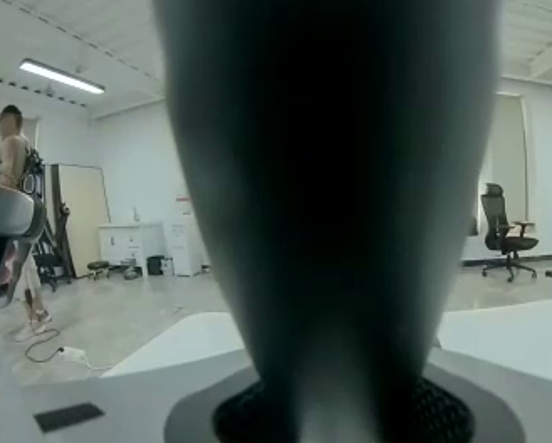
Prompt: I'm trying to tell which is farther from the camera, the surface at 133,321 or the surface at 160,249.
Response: Depth comparison of the surface at 133,321 and the surface at 160,249: the farther is the surface at 160,249.

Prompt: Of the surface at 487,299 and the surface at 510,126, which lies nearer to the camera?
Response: Between the surface at 487,299 and the surface at 510,126, the lens is nearest to the surface at 487,299.

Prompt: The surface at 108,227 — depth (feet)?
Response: The z-distance from the camera to the surface at 108,227 is 13.8 ft.

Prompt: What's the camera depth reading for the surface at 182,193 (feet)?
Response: Looking through the camera, the surface at 182,193 is about 13.4 ft away.

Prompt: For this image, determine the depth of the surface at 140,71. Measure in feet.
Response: The z-distance from the camera to the surface at 140,71 is 11.7 ft.

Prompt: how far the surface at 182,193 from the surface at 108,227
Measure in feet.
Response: The surface at 182,193 and the surface at 108,227 are 4.9 ft apart.

